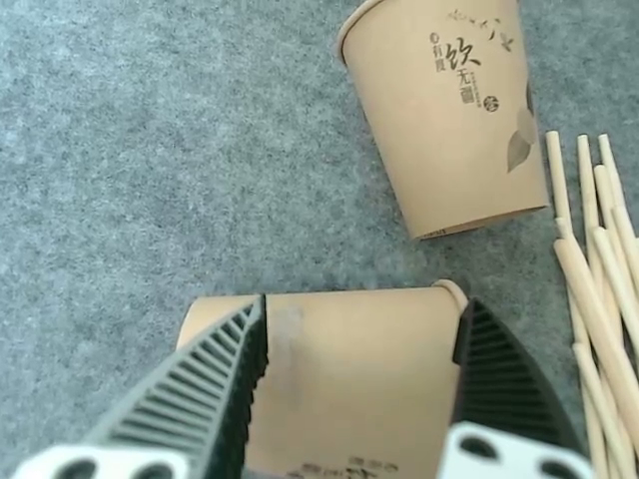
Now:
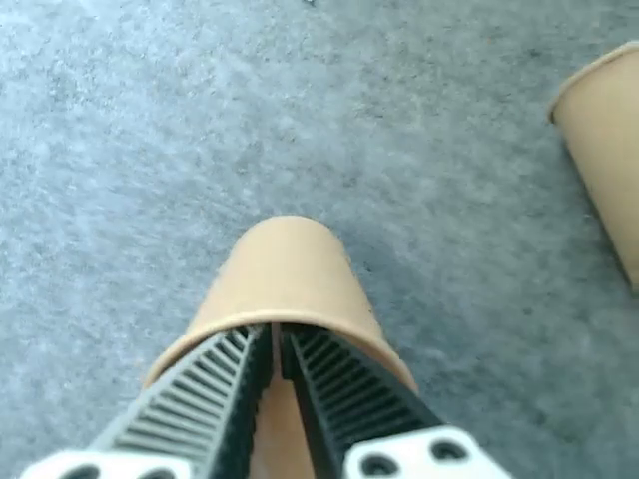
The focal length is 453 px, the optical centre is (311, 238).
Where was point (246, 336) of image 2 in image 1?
on the gripper
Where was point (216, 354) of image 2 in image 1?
on the gripper
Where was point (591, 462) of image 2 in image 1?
hidden
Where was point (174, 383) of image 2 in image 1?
on the gripper
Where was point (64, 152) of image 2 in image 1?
out of view
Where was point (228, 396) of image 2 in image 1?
on the gripper
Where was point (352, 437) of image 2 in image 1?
on the gripper
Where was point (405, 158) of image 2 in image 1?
[202, 101]
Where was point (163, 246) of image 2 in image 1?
out of view
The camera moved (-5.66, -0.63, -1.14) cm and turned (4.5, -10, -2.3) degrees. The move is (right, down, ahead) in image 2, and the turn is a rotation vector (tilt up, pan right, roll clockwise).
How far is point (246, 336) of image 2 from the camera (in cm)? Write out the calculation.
Match in image 1: it moves with the camera, so can't triangulate
Depth by eye: about 11.2 cm
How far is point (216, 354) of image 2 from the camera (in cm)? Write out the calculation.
Match in image 1: it moves with the camera, so can't triangulate
Depth by eye: about 10.2 cm
